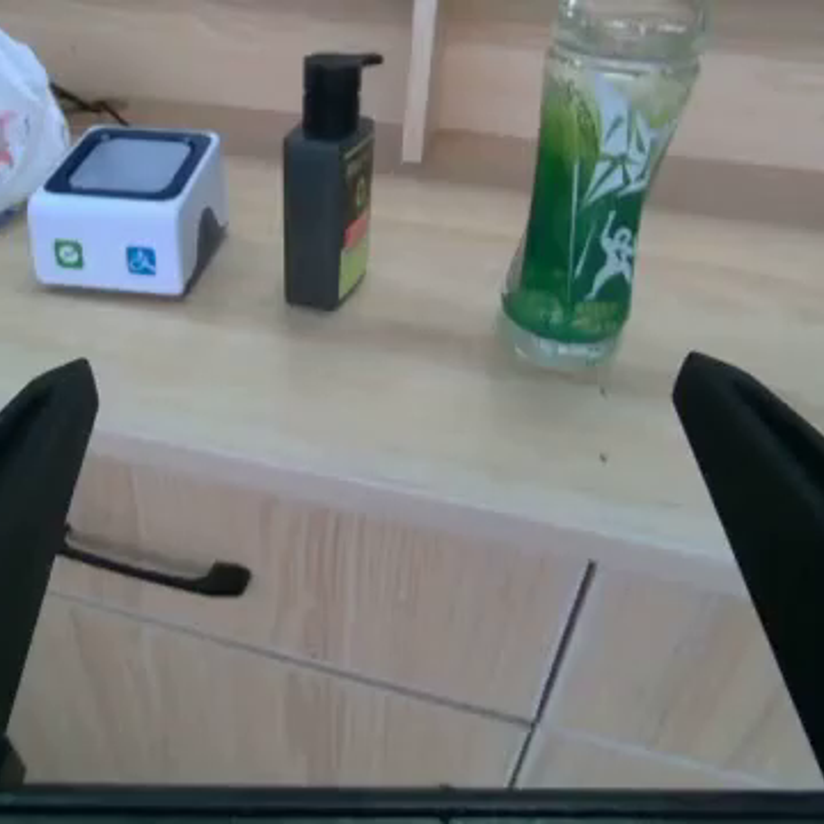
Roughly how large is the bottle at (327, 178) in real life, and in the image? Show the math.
Actual span ≈ 13.9 cm
Opposite edges: (319, 307), (336, 54)
Span in pixels = √((336 − 319)² + (307 − 54)²) = 254 px
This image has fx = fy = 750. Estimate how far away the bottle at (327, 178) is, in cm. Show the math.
Depth = focal length × actual span ÷ span in pixels = 750 × 13.9 ÷ 254 = 41.0 cm
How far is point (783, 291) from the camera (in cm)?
48.1
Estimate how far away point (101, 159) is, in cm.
47.6
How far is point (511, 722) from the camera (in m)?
0.41
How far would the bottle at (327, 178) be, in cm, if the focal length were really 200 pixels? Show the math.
Depth = focal length × actual span ÷ span in pixels = 200 × 13.9 ÷ 254 = 10.9 cm
